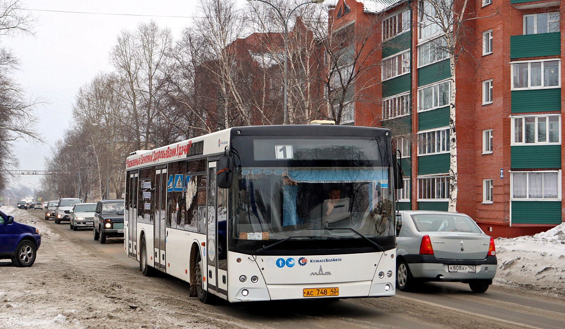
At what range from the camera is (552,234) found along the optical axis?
2478 centimetres

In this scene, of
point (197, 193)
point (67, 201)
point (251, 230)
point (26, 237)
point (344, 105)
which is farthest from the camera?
point (67, 201)

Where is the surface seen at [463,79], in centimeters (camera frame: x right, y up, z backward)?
(1008, 474, -3738)

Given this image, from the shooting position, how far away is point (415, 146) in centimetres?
4119

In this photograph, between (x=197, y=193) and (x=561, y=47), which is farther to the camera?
(x=561, y=47)

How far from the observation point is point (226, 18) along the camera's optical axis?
133 ft

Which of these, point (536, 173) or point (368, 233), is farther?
point (536, 173)

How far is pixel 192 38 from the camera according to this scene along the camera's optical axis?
41469 millimetres

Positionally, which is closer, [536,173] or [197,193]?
[197,193]

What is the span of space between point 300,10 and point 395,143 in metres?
9.07

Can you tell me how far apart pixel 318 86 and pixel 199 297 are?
2775 centimetres

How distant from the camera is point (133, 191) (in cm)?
1689

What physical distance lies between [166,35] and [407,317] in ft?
192

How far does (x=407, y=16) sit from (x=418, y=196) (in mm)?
11565

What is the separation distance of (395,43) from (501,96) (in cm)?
918

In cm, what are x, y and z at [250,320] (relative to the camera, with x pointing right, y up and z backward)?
(-44, -214, -916)

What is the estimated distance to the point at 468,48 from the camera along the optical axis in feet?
121

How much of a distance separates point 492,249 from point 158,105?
1505 inches

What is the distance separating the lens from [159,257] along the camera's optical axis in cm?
1366

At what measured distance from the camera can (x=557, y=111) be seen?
33.3 metres

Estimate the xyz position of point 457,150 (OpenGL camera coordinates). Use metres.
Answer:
(9.78, 0.78, -37.44)

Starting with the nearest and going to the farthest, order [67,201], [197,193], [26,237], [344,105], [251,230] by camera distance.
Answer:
[251,230], [197,193], [26,237], [344,105], [67,201]

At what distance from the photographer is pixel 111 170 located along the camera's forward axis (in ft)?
258
